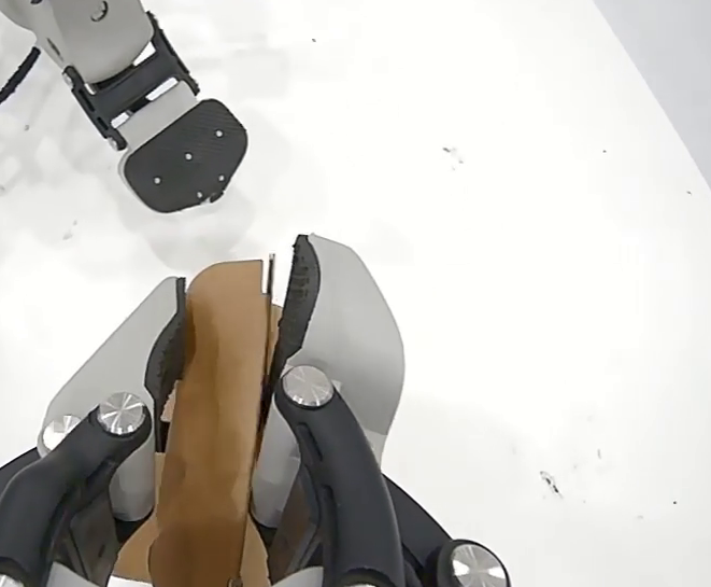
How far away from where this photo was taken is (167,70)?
0.21 meters

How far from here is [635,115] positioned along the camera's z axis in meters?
0.34

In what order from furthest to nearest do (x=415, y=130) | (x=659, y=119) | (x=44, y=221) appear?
(x=659, y=119), (x=415, y=130), (x=44, y=221)

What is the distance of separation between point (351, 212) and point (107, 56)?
0.15 metres

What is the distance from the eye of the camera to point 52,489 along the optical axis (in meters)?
0.07

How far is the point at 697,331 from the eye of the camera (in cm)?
30.2

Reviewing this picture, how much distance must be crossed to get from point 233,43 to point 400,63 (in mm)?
106

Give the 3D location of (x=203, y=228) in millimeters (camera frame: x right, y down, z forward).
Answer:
(-82, -34, 271)

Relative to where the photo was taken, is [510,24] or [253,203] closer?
[253,203]

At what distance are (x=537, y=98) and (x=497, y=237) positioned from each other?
0.10 meters

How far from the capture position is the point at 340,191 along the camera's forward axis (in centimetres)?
29.4

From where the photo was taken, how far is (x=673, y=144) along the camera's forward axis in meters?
0.34

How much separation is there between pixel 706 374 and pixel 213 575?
275 millimetres

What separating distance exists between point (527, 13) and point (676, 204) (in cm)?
14.9

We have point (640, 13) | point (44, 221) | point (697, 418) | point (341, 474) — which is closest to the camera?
point (341, 474)

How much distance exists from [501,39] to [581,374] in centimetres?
21.0

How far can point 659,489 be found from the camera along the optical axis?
0.886ft

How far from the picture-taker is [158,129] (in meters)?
0.21

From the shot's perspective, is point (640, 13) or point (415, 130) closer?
point (415, 130)

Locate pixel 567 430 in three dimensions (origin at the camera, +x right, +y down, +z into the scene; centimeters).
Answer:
(9.3, 6.2, 27.1)

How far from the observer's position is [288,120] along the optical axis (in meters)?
0.30

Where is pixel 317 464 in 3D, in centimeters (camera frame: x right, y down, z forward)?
(-0.6, 2.6, 8.1)

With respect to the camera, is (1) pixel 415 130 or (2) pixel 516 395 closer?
(2) pixel 516 395
